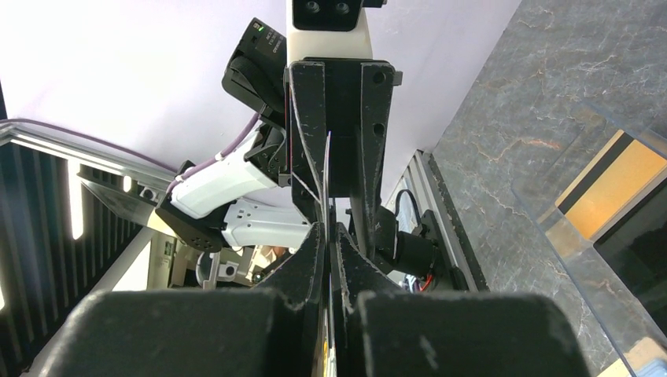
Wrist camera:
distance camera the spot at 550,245 roughly 0.332 m
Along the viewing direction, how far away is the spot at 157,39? roughly 0.669 m
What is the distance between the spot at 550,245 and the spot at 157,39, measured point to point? roughly 0.744 m
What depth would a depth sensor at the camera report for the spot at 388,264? roughly 0.500 m
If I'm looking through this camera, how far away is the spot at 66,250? roughly 3.242 m
